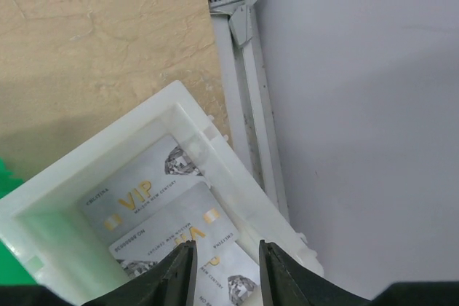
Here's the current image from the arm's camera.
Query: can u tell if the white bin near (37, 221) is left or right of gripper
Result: left
